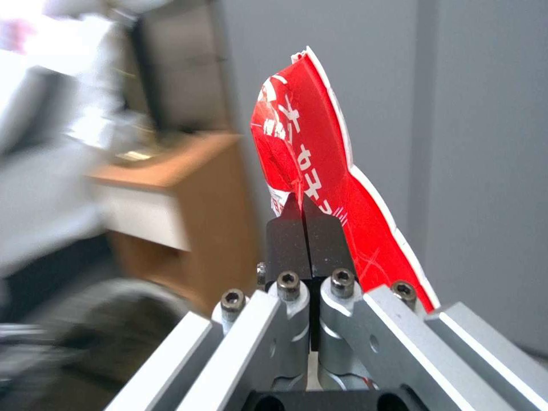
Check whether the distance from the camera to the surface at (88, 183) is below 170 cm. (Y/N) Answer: Y
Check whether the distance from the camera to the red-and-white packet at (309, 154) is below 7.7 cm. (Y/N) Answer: N
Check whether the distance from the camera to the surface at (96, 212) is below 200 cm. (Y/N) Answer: Y
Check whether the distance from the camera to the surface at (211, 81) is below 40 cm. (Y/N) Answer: N
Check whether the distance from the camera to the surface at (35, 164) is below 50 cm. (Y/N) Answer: N
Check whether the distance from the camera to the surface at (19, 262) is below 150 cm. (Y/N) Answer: Y
